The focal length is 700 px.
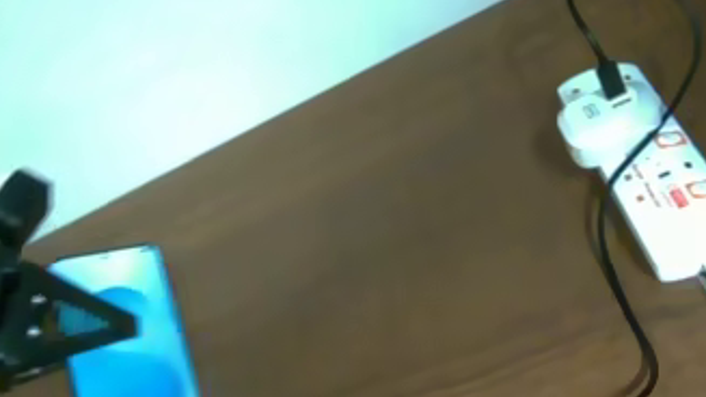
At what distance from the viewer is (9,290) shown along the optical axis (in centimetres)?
41.9

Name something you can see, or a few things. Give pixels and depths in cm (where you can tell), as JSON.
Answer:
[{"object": "phone", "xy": [139, 378], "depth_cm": 44.4}, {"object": "cable", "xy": [653, 363]}]

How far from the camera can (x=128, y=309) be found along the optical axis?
1.530ft

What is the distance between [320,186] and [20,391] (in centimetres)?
38.2

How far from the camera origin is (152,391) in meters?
0.44

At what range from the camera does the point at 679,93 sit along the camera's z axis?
1.888 ft

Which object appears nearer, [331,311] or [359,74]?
[331,311]

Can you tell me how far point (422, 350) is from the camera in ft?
1.74

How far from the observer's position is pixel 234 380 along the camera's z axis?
59.7cm

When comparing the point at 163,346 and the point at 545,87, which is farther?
the point at 545,87

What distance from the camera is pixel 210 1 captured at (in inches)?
28.00

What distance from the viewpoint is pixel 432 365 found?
519 mm

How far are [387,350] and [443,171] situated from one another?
18.2cm

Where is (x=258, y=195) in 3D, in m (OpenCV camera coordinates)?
(-0.101, -0.003, 0.745)

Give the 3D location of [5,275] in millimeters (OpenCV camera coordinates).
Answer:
(-210, 46, 416)

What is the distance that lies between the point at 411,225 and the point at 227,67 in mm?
287

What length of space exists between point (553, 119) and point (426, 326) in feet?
0.72

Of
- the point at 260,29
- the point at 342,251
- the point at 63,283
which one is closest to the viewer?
the point at 63,283
